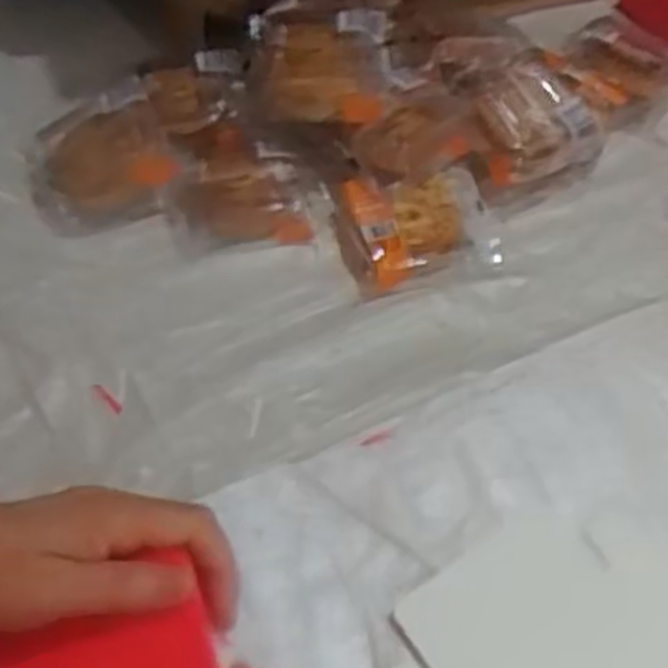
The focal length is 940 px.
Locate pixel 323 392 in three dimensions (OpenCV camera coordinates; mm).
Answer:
(-7, 39, 616)

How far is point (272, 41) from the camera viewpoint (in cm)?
68.3

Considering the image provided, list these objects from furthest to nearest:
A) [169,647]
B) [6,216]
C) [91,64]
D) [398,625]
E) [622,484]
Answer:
[91,64], [6,216], [622,484], [398,625], [169,647]

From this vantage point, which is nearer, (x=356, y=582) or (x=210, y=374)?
(x=356, y=582)

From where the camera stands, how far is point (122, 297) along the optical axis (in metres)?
0.635

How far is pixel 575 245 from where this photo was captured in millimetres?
705

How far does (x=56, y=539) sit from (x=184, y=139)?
38.9 cm

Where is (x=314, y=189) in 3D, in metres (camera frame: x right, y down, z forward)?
(-0.015, -0.108, 0.699)

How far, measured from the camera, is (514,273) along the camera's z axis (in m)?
0.688

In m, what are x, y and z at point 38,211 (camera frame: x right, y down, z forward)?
(-0.212, -0.087, 0.663)

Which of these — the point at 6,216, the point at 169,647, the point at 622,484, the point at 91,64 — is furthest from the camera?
the point at 91,64

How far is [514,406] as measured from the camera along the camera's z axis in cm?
62.5

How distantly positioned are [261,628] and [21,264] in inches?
11.61

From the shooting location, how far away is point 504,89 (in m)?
0.711

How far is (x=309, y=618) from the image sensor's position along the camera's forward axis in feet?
1.757

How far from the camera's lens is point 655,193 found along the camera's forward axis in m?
0.741

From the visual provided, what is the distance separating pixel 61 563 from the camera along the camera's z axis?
1.261 feet

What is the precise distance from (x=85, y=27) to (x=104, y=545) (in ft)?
1.755

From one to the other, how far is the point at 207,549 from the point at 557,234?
414 millimetres

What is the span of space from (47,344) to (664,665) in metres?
0.417

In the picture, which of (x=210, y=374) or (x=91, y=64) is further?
(x=91, y=64)

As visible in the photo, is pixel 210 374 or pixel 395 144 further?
pixel 395 144

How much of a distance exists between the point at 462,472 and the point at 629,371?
0.145 m
